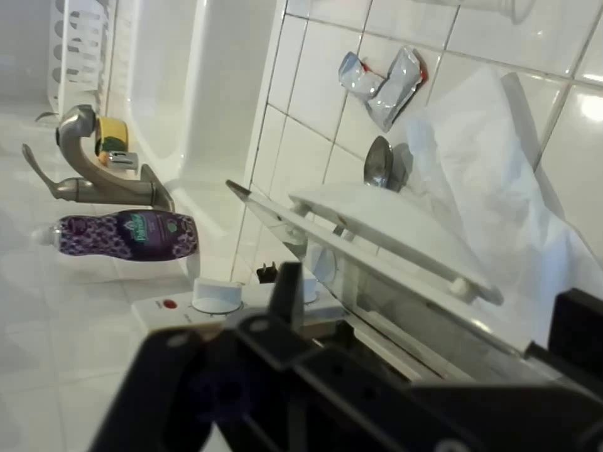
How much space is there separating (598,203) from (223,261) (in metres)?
0.58

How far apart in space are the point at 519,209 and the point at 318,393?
0.24 meters

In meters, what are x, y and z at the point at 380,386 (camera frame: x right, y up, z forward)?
(0.015, -0.030, 0.086)

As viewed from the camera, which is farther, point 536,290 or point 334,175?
point 334,175

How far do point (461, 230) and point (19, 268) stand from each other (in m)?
0.74

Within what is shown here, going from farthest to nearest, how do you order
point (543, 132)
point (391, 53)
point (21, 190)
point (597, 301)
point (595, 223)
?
point (21, 190) → point (391, 53) → point (543, 132) → point (595, 223) → point (597, 301)

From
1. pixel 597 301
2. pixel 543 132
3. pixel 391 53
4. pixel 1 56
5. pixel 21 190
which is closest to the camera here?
pixel 597 301

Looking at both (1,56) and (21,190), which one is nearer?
(21,190)

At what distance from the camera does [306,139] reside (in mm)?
535

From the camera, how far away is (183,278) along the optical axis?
33.85 inches

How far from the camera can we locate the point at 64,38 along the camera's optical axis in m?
1.53

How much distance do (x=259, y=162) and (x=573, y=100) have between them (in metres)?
0.43

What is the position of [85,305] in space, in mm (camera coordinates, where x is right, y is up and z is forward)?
(-327, -121, 734)

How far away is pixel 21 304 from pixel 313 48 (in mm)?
558

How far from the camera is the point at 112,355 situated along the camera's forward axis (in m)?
0.64

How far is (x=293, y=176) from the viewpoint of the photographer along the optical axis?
56.1 cm

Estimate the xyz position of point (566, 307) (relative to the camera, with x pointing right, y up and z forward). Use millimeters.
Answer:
(85, -26, 140)

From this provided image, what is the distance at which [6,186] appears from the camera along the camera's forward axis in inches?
42.22

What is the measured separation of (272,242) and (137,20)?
940 mm

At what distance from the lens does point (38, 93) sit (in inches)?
74.48

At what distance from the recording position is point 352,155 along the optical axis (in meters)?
0.46

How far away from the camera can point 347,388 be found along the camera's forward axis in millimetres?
85

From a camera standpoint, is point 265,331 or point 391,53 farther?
point 391,53
